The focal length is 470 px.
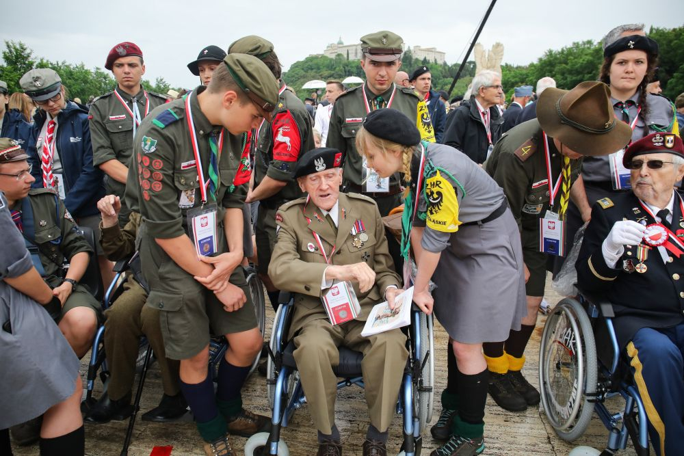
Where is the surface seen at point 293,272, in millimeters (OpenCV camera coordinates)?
(-242, 223, 2352)

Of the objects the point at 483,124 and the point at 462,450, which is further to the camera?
the point at 483,124

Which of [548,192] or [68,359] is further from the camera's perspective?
[548,192]

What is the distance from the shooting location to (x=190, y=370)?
233 cm

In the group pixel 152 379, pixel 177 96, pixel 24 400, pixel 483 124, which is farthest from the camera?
pixel 177 96

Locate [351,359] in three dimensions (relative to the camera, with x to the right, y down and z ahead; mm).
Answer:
(44, 634, 2250)

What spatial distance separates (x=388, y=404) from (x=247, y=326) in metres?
0.81

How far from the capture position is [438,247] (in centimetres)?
210

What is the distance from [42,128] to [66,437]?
9.62 feet

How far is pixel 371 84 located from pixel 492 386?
218cm

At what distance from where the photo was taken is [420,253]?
230 centimetres

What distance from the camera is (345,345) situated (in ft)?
7.80

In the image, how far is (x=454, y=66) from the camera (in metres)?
71.9

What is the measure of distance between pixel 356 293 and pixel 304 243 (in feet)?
1.31

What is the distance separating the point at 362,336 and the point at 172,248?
0.97 metres

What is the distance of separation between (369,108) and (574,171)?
1407mm

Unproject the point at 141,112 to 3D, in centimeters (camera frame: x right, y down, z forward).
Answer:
(-157, -90, 367)

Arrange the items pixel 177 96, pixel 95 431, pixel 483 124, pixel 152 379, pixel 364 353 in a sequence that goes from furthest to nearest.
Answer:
pixel 177 96, pixel 483 124, pixel 152 379, pixel 95 431, pixel 364 353

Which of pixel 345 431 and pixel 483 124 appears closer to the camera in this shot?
pixel 345 431

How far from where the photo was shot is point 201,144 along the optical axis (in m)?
2.08

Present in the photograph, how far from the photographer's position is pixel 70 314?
2.60 meters

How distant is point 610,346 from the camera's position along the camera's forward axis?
2.29 meters

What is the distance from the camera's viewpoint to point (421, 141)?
217cm
